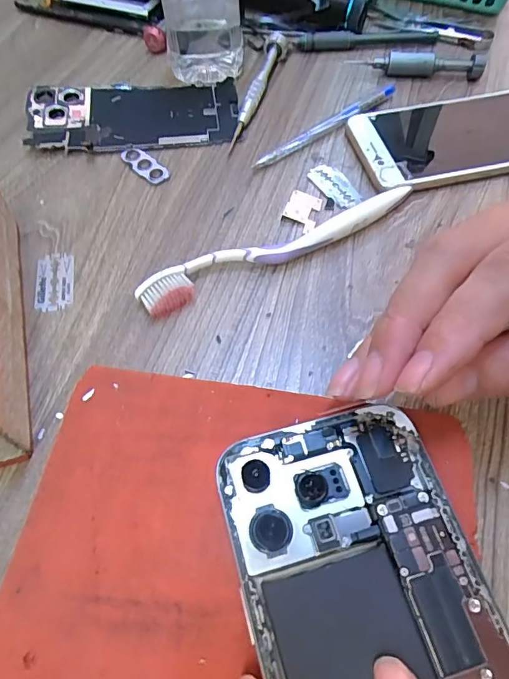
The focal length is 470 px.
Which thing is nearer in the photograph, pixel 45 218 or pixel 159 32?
pixel 45 218

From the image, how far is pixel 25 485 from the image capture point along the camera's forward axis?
217 millimetres

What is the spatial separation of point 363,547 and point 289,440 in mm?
44

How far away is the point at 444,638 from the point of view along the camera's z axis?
0.146 meters

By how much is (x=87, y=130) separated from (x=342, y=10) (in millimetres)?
246

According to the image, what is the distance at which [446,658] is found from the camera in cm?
14.4

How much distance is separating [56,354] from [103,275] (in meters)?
0.056

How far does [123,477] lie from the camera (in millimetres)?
181

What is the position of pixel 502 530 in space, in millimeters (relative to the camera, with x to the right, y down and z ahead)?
(109, 83, 205)

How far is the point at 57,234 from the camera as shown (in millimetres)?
295

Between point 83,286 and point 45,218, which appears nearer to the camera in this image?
point 83,286

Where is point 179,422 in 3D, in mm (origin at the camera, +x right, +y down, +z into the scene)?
(-30, 34, 190)

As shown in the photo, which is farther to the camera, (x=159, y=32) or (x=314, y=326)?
(x=159, y=32)

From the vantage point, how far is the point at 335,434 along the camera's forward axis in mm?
178

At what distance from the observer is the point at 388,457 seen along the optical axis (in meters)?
0.174

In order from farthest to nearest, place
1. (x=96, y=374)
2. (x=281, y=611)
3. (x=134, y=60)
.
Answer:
1. (x=134, y=60)
2. (x=96, y=374)
3. (x=281, y=611)

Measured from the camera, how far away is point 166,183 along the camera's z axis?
31.7 centimetres

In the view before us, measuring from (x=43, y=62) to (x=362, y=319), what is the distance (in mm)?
359

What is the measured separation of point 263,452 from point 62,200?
0.762ft

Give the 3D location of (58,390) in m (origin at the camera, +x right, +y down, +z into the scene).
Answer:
(-0.100, 0.026, 0.240)

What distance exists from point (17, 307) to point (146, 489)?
0.462ft

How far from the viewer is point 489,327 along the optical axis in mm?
147

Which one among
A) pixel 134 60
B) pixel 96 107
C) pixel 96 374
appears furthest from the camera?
pixel 134 60
